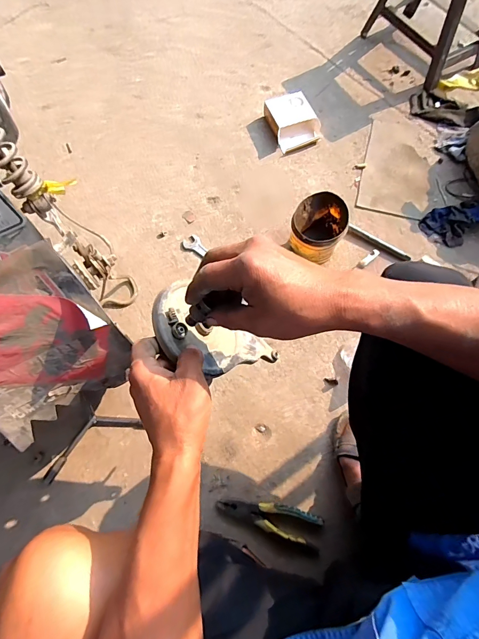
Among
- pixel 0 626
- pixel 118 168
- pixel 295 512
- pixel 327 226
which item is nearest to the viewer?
pixel 0 626

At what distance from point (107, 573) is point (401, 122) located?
1031 millimetres

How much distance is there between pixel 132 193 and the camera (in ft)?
2.763

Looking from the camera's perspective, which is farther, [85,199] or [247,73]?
[247,73]

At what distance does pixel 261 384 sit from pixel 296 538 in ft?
0.881

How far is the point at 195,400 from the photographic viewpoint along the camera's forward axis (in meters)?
0.312

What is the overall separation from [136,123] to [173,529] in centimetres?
94.5

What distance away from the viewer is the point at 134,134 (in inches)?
35.25

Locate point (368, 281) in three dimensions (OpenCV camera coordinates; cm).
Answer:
(10.8, -3.2, 29.3)

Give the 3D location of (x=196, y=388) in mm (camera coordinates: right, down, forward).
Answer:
(-39, 62, 316)

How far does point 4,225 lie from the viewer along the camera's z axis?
310mm

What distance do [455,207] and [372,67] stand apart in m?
0.458

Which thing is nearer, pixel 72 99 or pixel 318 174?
pixel 318 174

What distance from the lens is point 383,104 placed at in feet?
2.876

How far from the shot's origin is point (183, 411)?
30.3cm

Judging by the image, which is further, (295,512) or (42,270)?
(295,512)

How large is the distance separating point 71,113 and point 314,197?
68.6 cm

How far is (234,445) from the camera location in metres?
0.657

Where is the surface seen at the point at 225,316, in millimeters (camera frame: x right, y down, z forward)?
(-12, -3, 315)

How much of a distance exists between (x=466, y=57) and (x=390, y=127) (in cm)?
24.7

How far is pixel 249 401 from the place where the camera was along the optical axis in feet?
2.248

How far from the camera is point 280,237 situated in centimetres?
79.1

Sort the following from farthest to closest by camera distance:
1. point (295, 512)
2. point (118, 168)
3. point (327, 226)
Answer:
1. point (118, 168)
2. point (327, 226)
3. point (295, 512)
